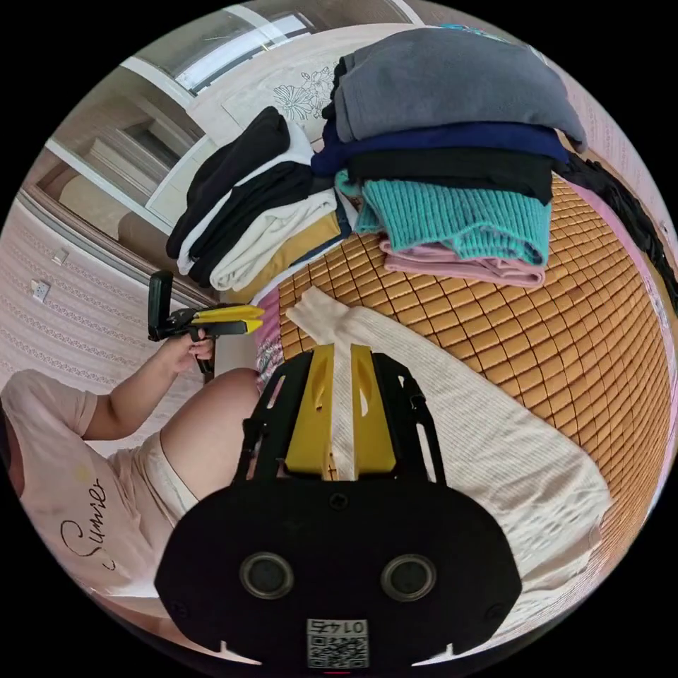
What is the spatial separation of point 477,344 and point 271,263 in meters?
0.391

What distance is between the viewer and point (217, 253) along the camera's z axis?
312 mm

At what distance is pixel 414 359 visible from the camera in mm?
262

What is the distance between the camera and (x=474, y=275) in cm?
25.5

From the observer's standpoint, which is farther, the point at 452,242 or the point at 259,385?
the point at 259,385

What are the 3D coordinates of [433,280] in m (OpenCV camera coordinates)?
(0.149, -0.105, 0.289)

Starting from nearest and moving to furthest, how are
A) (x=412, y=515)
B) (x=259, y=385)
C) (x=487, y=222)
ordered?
(x=412, y=515) → (x=487, y=222) → (x=259, y=385)

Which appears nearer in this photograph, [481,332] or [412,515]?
[412,515]

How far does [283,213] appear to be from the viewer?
269 millimetres

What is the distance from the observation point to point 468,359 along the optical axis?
239mm

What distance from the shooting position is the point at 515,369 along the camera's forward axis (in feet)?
0.676

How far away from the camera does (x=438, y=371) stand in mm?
245

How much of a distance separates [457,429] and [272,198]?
16.89 inches

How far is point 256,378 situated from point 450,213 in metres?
0.433

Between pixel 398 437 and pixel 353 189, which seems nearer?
pixel 398 437

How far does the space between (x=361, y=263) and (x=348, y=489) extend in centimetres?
36.7

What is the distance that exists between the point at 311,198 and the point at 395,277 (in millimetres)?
193

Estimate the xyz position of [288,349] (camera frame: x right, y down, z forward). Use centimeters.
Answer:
(-9.8, 0.9, 36.2)

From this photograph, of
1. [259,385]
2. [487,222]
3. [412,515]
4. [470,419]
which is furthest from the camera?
[259,385]

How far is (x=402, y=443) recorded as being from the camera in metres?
0.064

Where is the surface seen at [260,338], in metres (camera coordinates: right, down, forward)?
(-0.177, -0.015, 0.413)

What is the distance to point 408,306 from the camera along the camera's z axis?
293 millimetres

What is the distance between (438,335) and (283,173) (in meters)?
0.337
